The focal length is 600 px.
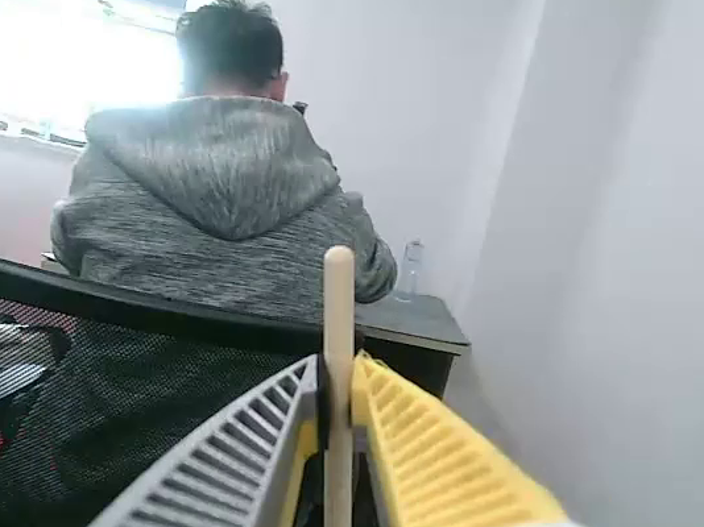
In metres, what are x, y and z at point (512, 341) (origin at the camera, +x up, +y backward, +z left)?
(-0.195, -1.482, -0.397)

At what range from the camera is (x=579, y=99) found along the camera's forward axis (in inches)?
53.89

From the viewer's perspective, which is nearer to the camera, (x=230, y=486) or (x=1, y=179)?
(x=230, y=486)

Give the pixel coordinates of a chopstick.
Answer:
[339,298]

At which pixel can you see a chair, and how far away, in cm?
(153, 402), 60.6 cm

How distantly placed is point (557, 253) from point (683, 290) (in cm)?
40.1

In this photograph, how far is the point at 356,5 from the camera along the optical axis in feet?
5.838

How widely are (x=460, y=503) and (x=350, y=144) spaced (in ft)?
5.906

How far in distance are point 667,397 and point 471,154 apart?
1.005 meters

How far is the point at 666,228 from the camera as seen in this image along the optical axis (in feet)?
3.384

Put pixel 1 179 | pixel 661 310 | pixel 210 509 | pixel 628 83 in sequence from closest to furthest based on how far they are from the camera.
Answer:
pixel 210 509 → pixel 661 310 → pixel 628 83 → pixel 1 179

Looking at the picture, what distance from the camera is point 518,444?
1391 millimetres

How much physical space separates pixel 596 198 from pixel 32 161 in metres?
2.128

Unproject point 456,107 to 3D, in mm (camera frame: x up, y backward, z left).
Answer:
(466, -1786, -313)

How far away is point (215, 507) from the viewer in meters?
0.083

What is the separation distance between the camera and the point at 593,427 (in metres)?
1.139

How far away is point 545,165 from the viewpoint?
57.17 inches

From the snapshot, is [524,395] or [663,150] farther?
[524,395]

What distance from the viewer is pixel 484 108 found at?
177.7 cm
